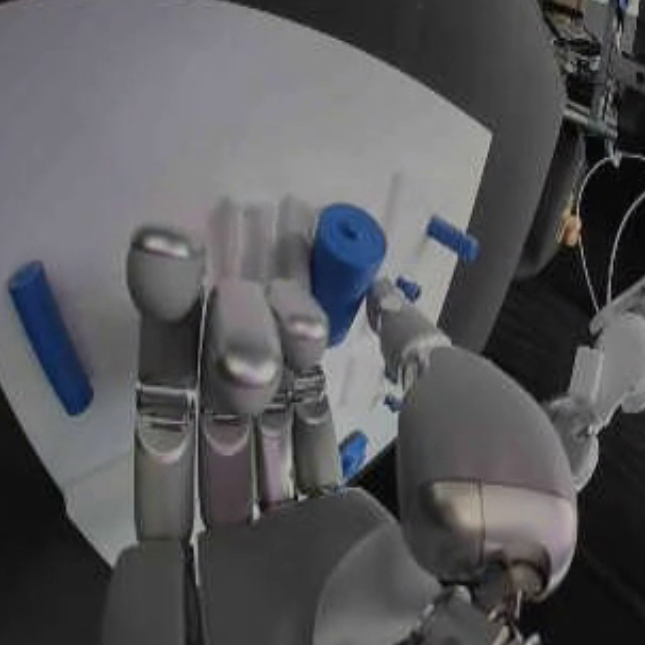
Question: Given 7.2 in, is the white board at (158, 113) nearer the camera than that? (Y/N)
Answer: Y

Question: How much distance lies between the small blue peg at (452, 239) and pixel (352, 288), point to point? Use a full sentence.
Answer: A straight line from the small blue peg at (452, 239) to pixel (352, 288) would be 4.8 in long.

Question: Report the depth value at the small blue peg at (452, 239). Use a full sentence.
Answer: In camera coordinates, the small blue peg at (452, 239) has a depth of 8.0 in.

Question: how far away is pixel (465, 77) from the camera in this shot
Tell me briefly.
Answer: The camera sees pixel (465, 77) at a depth of 7.3 in.

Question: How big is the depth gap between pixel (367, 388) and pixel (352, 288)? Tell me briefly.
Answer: The range offset of pixel (367, 388) beyond pixel (352, 288) is 6.0 in.

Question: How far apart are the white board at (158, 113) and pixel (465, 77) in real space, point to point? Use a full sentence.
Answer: The segment joining the white board at (158, 113) and pixel (465, 77) has a length of 8.9 in.

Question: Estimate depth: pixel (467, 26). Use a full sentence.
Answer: Judging by eye, pixel (467, 26) is 6.3 in from the camera.

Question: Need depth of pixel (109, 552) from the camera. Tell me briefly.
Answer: From the lens, pixel (109, 552) is about 5.8 in away.

